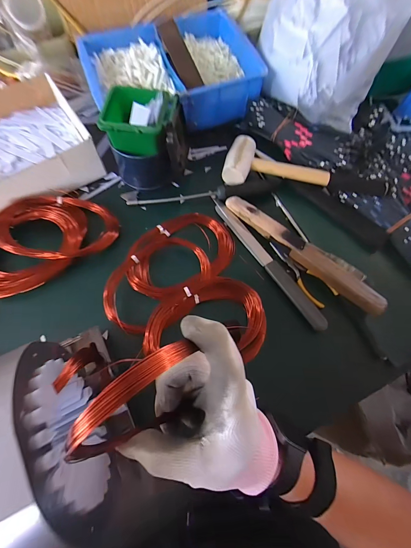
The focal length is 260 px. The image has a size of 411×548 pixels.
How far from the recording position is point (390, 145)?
1.553 ft

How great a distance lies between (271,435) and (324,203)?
0.384m

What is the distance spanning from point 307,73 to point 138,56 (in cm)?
30.9

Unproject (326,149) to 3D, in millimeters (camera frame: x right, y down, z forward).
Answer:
(210, -214, 448)

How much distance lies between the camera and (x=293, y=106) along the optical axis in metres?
0.458

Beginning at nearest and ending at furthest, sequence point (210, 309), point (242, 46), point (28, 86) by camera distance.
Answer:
point (210, 309) < point (28, 86) < point (242, 46)

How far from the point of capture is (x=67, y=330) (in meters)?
0.369

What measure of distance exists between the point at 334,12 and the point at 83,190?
459mm

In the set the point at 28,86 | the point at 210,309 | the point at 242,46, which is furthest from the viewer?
the point at 242,46

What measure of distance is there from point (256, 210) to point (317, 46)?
0.834 ft

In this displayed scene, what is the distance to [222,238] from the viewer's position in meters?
0.409

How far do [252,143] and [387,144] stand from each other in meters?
0.260

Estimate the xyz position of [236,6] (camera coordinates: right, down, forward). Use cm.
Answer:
(6.2, -53.8, 52.1)

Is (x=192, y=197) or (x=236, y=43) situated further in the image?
(x=236, y=43)

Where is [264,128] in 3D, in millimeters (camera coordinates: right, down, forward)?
(108, -267, 478)

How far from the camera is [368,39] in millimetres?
374

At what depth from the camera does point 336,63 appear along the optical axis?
1.286ft

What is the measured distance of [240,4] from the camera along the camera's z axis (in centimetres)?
51.7

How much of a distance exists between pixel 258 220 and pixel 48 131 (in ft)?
1.271

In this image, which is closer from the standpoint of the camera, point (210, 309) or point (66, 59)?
point (210, 309)

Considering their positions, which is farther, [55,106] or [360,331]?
[55,106]

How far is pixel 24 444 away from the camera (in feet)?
0.490

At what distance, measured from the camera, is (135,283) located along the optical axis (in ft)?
1.247
